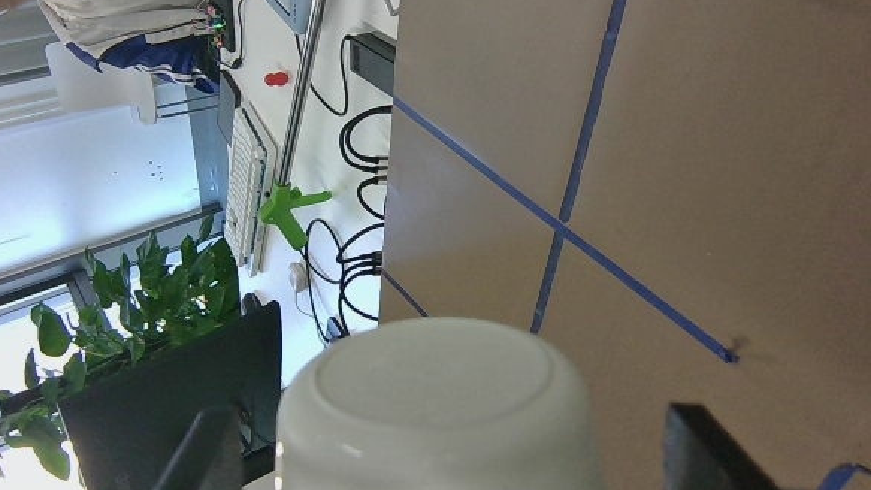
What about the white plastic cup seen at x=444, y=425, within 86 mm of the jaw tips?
Yes.
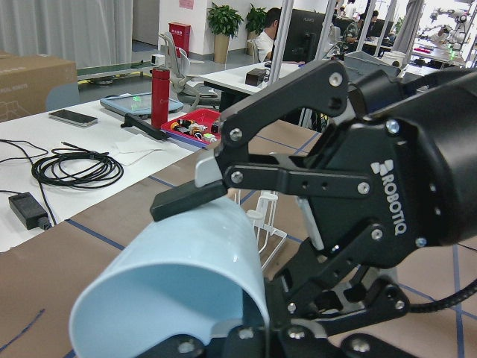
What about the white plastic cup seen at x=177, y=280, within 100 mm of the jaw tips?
Yes.
